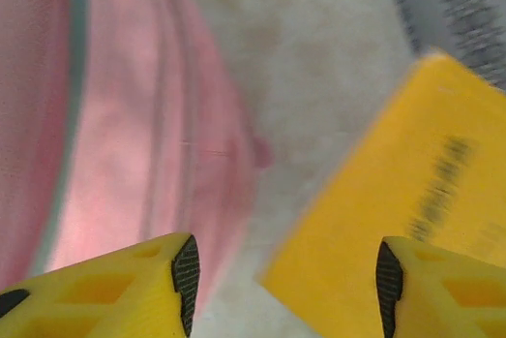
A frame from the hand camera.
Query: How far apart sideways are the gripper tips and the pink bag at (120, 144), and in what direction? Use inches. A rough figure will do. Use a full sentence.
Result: Laterally, the pink bag at (120, 144) lies away from the gripper tips by 3 inches to the left.
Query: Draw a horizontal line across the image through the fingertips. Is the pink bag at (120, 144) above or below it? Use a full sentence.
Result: In the image, the pink bag at (120, 144) is above the fingertips.
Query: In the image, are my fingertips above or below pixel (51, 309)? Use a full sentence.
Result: The fingertips appear above pixel (51, 309) in the image.
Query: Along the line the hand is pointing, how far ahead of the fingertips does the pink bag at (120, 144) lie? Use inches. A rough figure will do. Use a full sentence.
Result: In the pointing direction, the distance still to close between the jaws and the pink bag at (120, 144) is 3 inches.
